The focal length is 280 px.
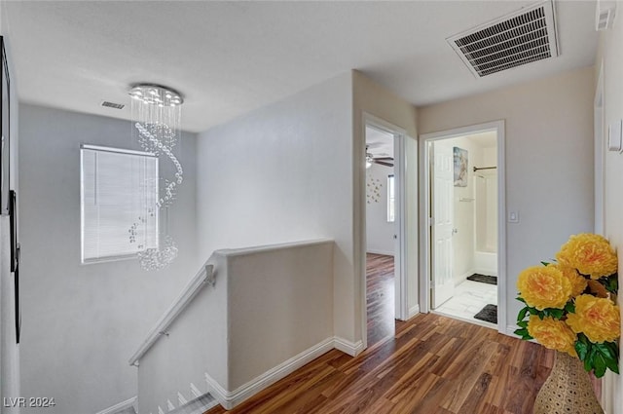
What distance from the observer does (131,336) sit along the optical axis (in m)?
4.05

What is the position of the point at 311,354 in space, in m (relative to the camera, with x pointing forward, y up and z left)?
(2.47, -1.28, 0.00)

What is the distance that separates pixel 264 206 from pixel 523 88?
119 inches

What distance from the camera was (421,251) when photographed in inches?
136

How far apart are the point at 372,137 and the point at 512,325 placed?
335 centimetres

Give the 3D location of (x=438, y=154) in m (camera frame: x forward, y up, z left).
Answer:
(3.68, 0.68, -1.65)

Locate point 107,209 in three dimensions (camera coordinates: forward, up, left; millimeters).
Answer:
(3889, -40, 2794)

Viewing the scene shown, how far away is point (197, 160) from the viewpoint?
483cm

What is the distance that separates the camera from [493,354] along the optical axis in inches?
99.3

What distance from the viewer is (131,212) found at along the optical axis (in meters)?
4.08

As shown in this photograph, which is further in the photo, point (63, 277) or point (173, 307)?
point (63, 277)

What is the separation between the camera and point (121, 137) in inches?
158

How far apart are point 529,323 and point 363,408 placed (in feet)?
3.87

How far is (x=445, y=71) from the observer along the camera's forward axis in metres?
2.57

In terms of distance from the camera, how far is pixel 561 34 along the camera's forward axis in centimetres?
202

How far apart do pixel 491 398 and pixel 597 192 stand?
1899 millimetres

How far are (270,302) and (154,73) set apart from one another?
2.32m

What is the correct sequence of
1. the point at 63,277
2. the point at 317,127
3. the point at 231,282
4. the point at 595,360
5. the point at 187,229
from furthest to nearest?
1. the point at 187,229
2. the point at 63,277
3. the point at 317,127
4. the point at 231,282
5. the point at 595,360

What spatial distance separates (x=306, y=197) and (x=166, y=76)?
176cm

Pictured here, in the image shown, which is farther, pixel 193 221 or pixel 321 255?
pixel 193 221

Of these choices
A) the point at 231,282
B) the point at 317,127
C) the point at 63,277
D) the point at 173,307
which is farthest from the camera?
the point at 63,277

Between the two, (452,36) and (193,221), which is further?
(193,221)

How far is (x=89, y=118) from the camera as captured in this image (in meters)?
3.75
